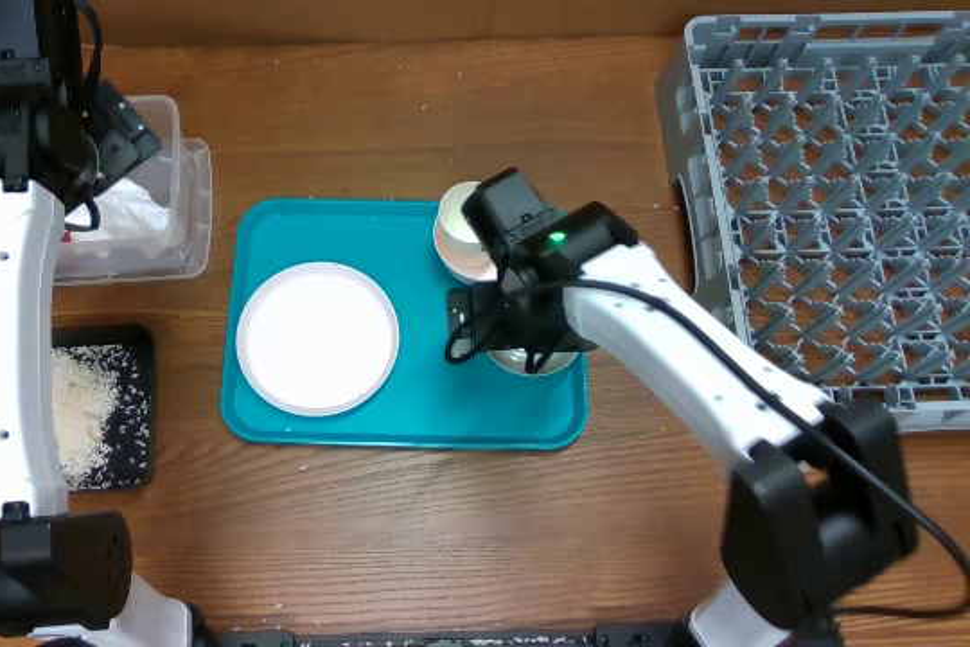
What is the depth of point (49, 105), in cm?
45.5
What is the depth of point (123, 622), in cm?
55.0
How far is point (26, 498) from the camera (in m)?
0.407
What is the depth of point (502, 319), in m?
0.740
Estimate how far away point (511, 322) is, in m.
0.719
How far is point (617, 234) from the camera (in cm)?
56.8
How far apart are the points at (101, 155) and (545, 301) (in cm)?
35.2
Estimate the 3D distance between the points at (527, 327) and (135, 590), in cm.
37.0
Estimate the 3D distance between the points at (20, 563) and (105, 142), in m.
0.343
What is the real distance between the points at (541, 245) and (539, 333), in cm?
14.4
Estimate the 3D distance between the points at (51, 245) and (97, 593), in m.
0.195
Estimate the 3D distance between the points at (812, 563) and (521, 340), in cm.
33.9
